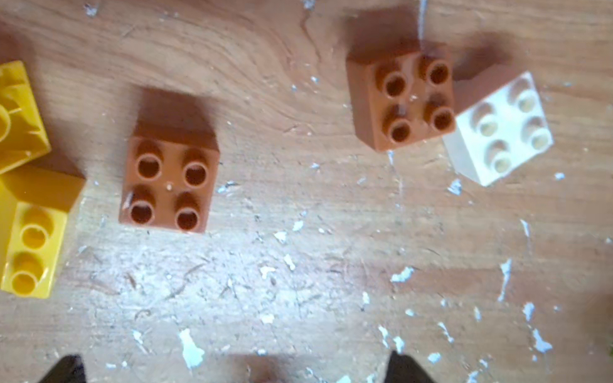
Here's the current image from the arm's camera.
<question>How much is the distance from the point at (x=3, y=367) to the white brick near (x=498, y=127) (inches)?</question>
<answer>Roughly 8.7 in.</answer>
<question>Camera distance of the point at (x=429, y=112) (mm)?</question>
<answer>Roughly 161 mm.</answer>
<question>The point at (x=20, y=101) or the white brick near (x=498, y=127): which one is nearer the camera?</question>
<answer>The point at (x=20, y=101).</answer>
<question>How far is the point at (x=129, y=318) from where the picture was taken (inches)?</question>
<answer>Roughly 7.1 in.</answer>
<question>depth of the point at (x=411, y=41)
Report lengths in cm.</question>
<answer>Roughly 17.3 cm.</answer>
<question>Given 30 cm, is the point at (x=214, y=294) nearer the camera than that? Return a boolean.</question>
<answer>True</answer>
